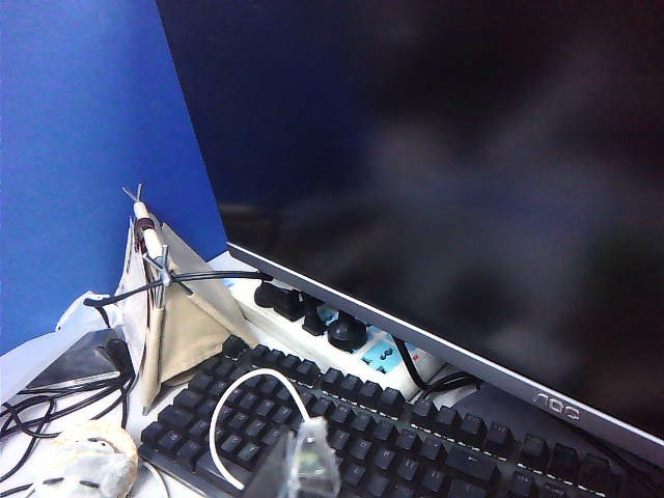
the monitor at 439,166 fingertip range: 0.16 meters
finger alignment to the keyboard at 397,448: right: 0.05 meters, down: 0.22 meters
the keyboard at 397,448 distance along gripper axis: 0.16 meters
